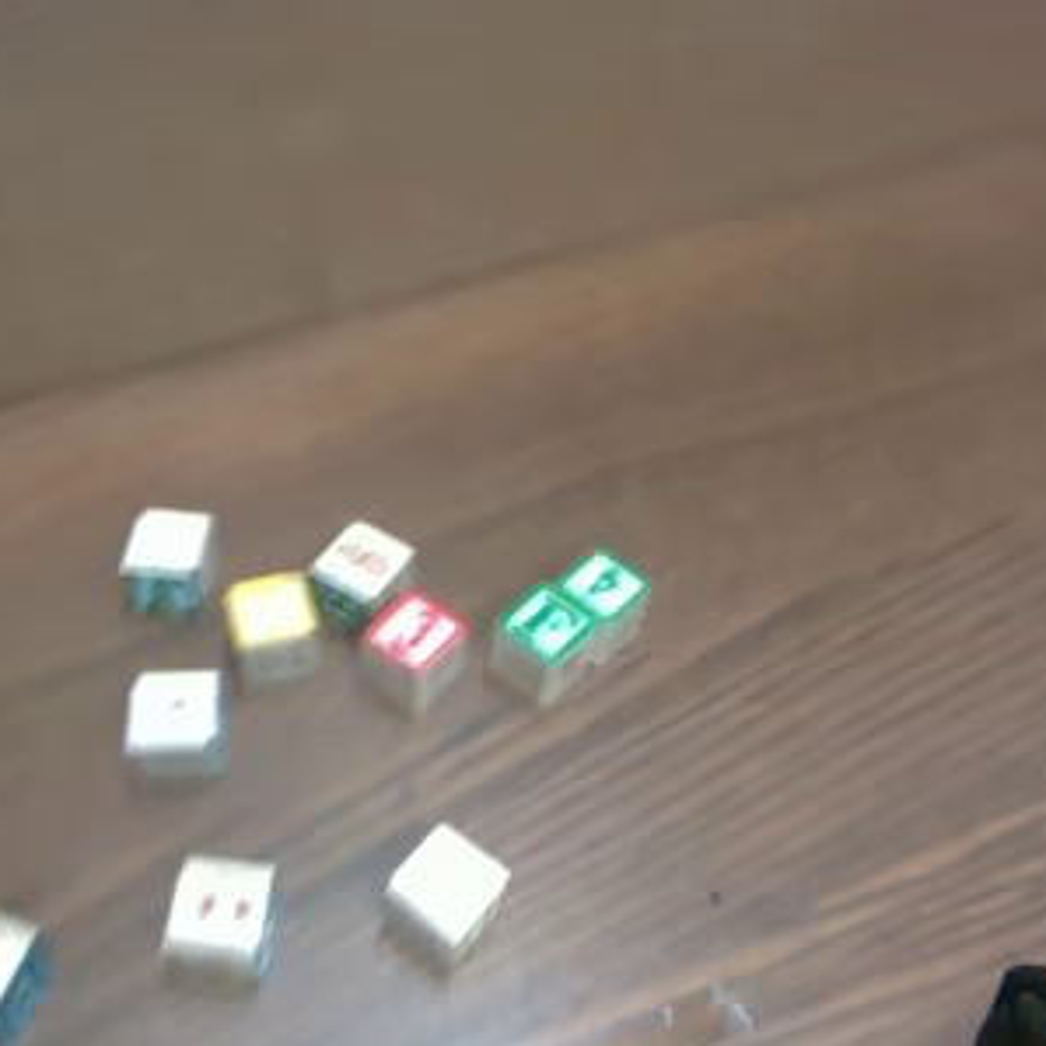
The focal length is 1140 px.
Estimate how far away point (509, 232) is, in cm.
61.1
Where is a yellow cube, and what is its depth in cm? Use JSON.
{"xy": [267, 603], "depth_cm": 44.8}
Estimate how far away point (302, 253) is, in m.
0.568
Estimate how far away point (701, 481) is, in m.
0.534
